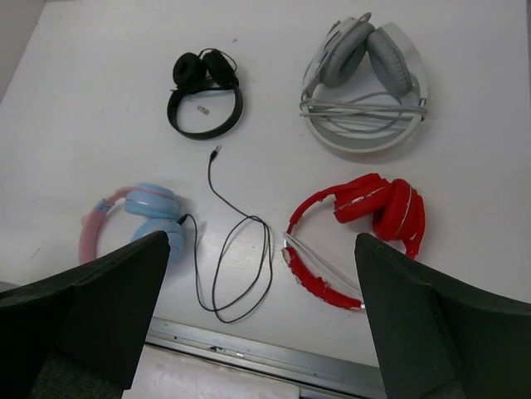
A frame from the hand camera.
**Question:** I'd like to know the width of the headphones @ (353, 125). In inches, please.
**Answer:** The headphones @ (353, 125) is approximately 7.4in in width.

